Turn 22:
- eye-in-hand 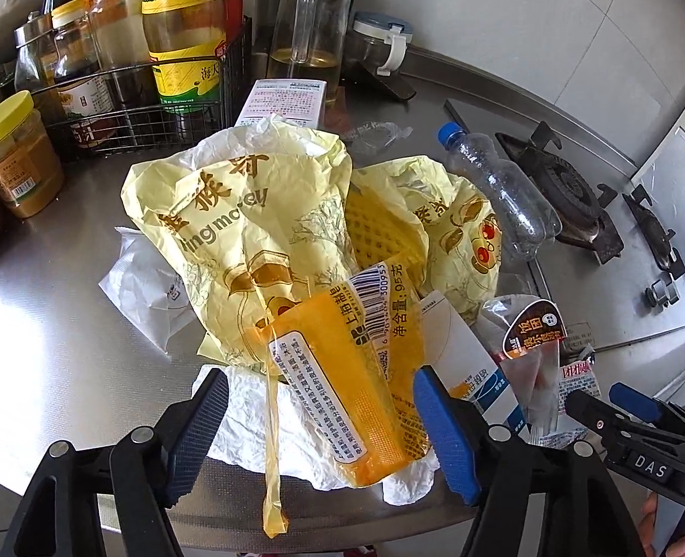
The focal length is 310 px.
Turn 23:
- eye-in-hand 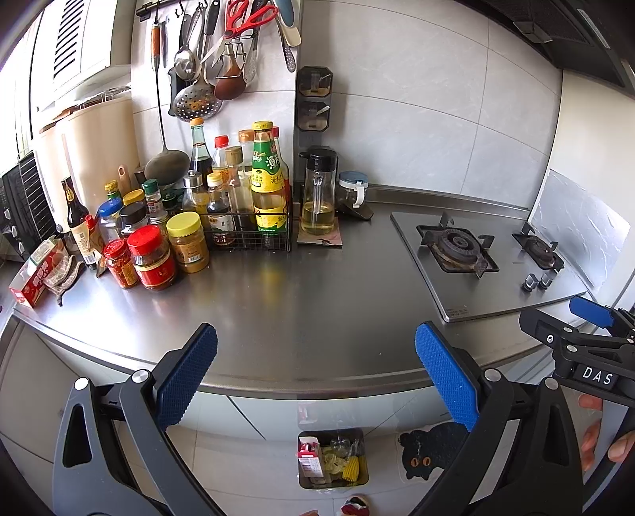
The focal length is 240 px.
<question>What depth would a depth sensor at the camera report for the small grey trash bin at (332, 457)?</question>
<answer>56.8cm</answer>
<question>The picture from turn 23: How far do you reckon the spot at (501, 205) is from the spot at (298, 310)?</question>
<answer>91.5cm</answer>
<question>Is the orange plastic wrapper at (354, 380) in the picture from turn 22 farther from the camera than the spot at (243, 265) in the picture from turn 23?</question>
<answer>no</answer>
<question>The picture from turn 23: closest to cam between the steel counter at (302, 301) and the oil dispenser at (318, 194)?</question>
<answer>the steel counter</answer>
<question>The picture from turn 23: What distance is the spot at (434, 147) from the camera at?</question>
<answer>66.7cm</answer>
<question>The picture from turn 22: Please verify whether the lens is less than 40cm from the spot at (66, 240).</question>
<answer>yes</answer>
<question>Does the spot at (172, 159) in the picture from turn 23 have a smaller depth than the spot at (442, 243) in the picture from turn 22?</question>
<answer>no</answer>
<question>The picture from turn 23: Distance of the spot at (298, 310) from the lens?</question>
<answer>40.7cm</answer>
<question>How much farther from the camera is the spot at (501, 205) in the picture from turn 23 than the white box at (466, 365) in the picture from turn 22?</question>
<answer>62.6cm</answer>
